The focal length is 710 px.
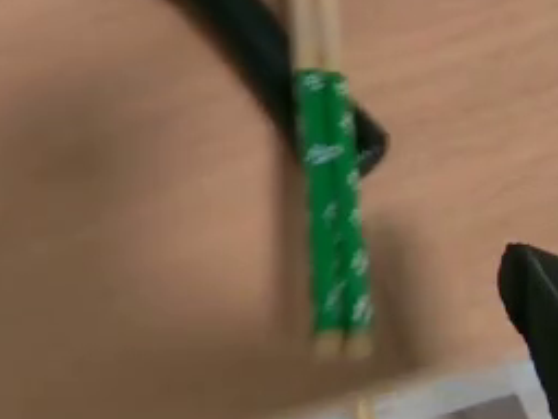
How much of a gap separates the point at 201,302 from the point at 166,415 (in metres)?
0.032

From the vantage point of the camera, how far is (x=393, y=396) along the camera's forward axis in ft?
0.576

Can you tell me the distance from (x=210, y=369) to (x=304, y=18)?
0.112 m

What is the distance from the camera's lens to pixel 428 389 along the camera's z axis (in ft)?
0.579

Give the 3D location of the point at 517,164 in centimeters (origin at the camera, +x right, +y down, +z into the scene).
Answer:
(6.2, -1.1, 20.1)

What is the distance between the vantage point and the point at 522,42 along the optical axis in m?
0.219

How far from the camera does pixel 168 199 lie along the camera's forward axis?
0.205m

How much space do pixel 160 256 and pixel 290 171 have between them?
0.145ft

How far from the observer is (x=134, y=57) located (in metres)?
0.233

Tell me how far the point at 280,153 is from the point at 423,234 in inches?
1.84

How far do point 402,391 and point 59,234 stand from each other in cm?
10.4

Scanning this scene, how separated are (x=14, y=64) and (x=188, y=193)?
0.082 metres

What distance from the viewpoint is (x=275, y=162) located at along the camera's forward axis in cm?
20.9

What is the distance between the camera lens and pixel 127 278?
0.193 metres

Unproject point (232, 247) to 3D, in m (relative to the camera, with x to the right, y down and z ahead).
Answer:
(-0.013, 0.011, 0.196)

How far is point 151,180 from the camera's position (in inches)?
8.22

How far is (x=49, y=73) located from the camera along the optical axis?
232 mm

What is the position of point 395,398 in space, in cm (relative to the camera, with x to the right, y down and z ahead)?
(2.8, 4.6, 17.6)
